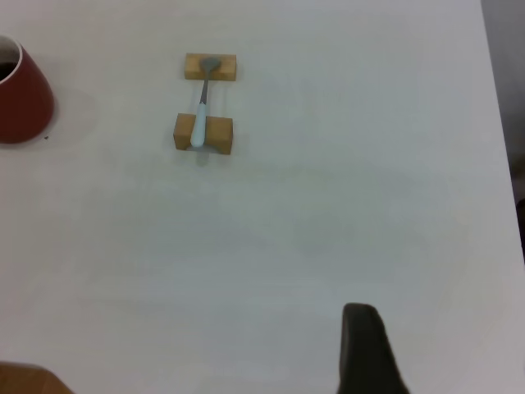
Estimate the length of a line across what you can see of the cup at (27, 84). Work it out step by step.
True size ~ 9.5 cm
Edges: (27, 52), (27, 140)
Apparent size = 140 - 52 = 88 px
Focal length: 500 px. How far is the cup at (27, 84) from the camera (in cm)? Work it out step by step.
Distance = focal length * true size / apparent size = 500 * 9.5 / 88 = 54.0 cm
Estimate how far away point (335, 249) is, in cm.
48.7
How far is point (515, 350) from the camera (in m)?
0.448
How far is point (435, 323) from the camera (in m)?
0.457
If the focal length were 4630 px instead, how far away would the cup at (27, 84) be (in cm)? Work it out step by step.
Distance = focal length * true size / apparent size = 4630 * 9.5 / 88 = 499.8 cm
